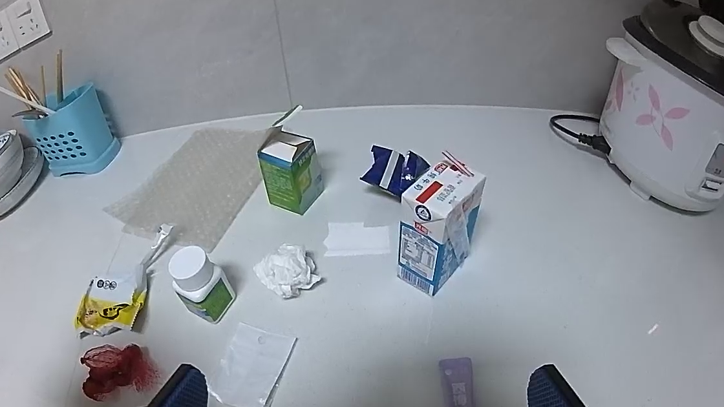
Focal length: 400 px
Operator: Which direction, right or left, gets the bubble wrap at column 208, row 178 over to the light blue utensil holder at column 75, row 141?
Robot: left
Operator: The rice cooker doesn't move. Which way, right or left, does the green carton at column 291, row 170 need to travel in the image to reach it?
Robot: right
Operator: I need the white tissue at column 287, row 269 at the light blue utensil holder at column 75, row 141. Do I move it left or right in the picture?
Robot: left
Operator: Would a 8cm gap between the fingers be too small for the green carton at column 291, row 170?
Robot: nope
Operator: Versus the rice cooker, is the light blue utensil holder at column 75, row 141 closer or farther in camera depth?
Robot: farther
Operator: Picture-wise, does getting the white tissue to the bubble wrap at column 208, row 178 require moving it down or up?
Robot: up
